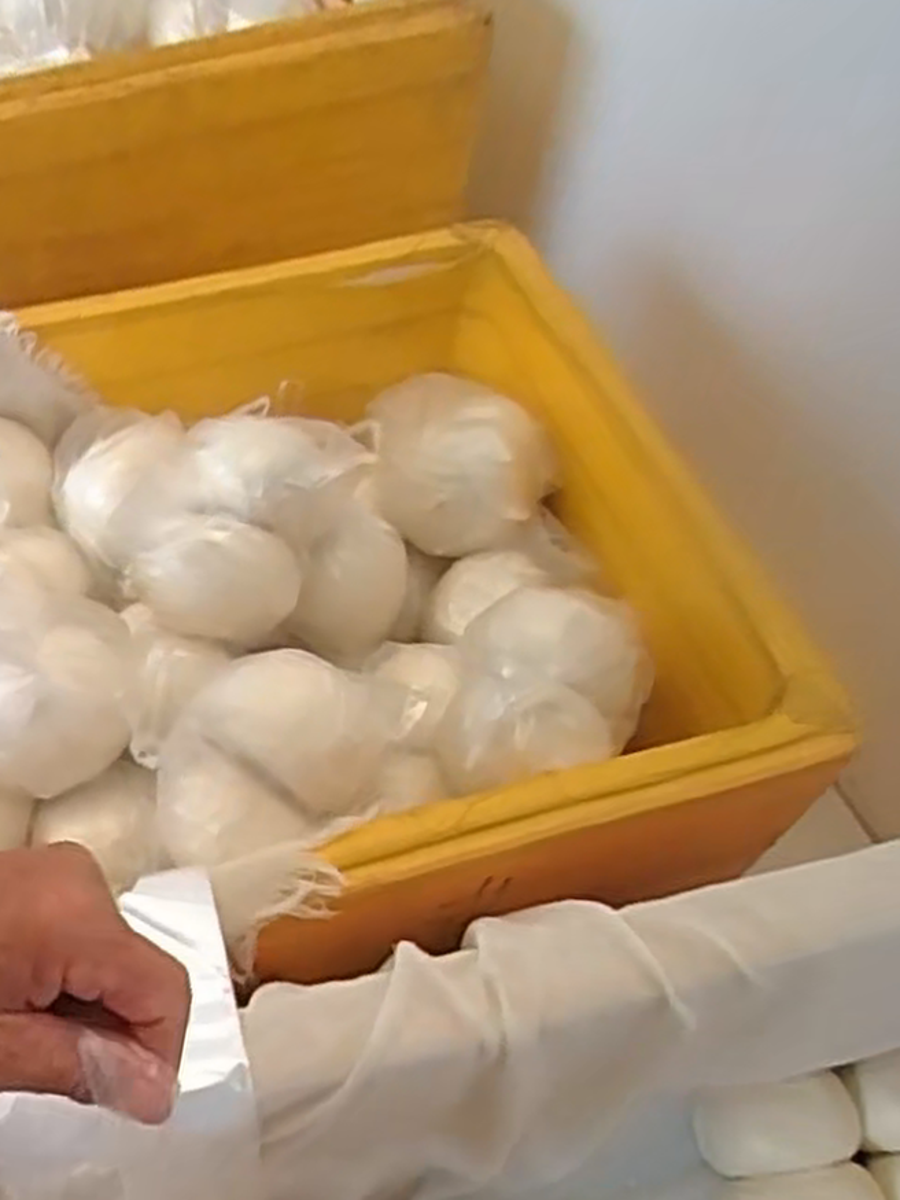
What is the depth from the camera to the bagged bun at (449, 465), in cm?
70.3
